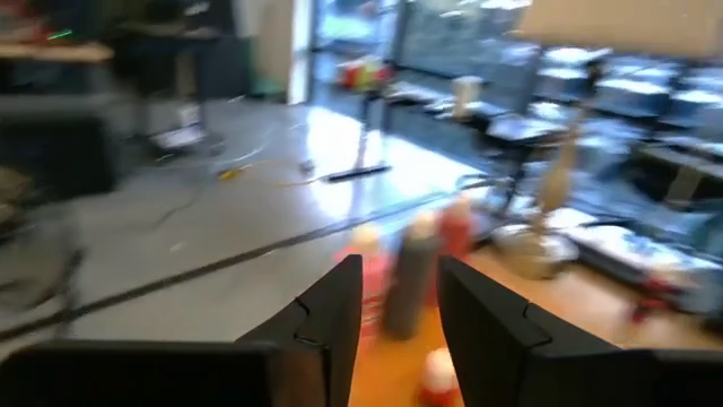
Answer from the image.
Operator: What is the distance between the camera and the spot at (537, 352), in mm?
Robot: 56 mm
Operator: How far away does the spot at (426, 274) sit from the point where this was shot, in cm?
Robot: 41 cm
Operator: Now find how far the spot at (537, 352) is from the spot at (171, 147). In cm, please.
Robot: 324 cm
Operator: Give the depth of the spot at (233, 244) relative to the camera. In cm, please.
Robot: 204 cm
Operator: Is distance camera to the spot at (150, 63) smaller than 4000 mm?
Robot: yes
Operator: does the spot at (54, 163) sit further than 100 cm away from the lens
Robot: yes
